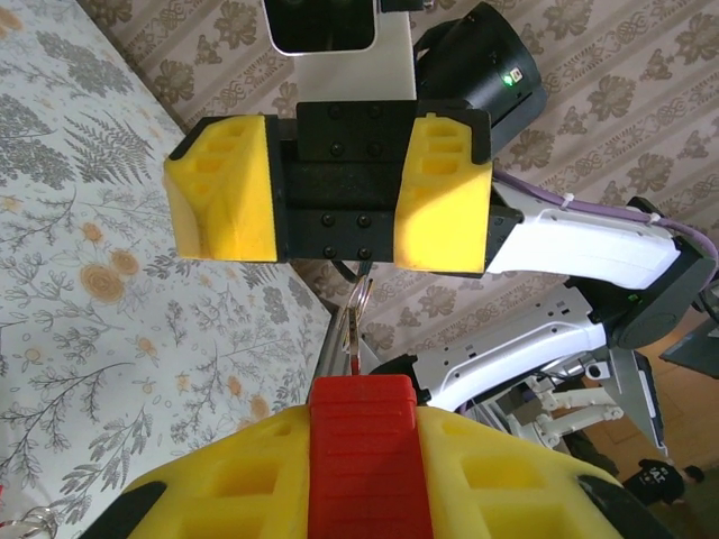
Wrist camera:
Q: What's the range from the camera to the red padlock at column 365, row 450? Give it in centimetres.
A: around 7.4cm
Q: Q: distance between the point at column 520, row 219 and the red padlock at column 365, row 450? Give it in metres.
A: around 0.279m
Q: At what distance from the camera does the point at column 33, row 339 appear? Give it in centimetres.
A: around 30.5cm
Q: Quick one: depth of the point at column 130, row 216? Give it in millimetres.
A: around 465mm
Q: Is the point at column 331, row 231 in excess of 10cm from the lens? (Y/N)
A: Y
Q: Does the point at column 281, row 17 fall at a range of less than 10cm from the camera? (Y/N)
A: N
